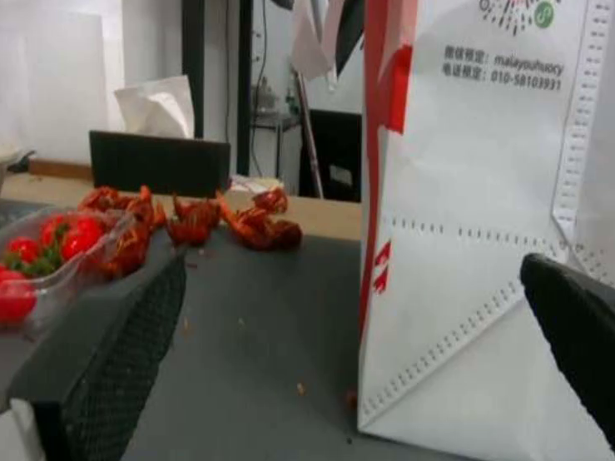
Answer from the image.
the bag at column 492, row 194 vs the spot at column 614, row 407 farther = bag at column 492, row 194
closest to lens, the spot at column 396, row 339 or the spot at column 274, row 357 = spot at column 396, row 339
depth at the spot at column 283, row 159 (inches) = 80.8
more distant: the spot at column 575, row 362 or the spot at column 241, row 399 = spot at column 241, row 399
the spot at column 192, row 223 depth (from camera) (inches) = 19.8
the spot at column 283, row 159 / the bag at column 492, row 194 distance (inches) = 74.5
